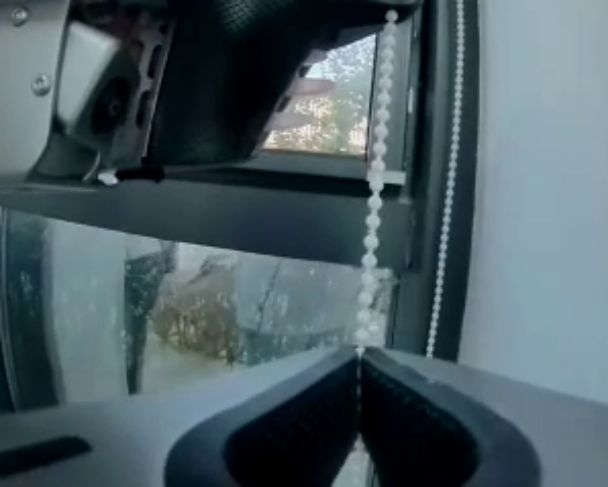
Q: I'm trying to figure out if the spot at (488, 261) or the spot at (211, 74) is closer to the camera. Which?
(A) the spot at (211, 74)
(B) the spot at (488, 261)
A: (A) the spot at (211, 74)
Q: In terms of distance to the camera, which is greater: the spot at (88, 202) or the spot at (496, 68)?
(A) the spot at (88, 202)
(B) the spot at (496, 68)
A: (A) the spot at (88, 202)
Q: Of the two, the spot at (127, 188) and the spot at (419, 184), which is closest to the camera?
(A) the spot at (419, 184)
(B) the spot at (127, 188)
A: (A) the spot at (419, 184)
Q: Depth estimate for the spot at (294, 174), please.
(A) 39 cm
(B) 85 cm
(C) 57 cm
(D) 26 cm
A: (D) 26 cm
